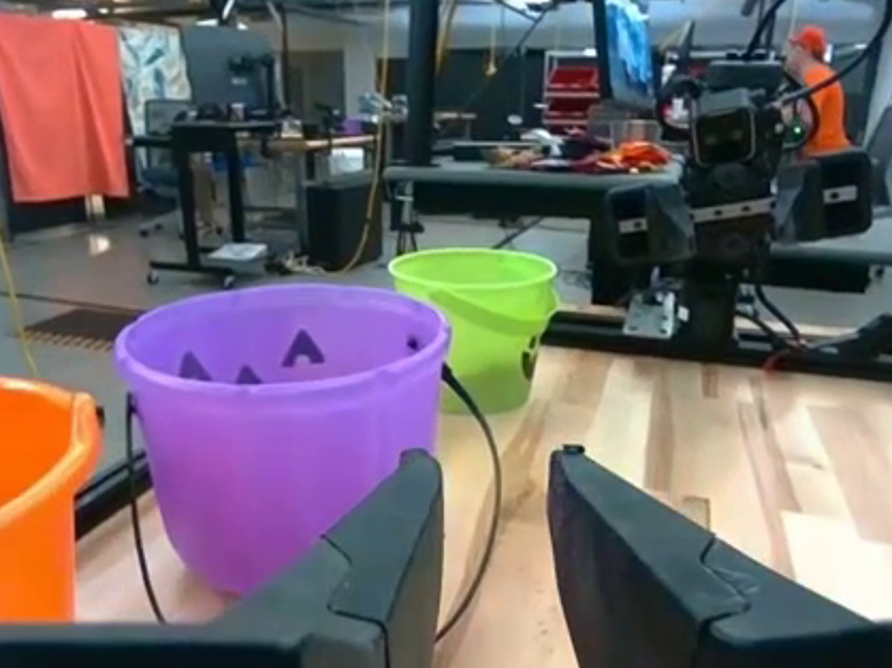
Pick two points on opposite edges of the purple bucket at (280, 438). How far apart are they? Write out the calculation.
Physical span: about 14.3 cm
Opposite edges: (150, 465), (441, 378)
Span in pixels = sqrt((441 - 150)^2 + (465 - 378)^2) = 304 px
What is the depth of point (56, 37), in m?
5.337
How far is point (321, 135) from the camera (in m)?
4.187
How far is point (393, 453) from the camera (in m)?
0.330
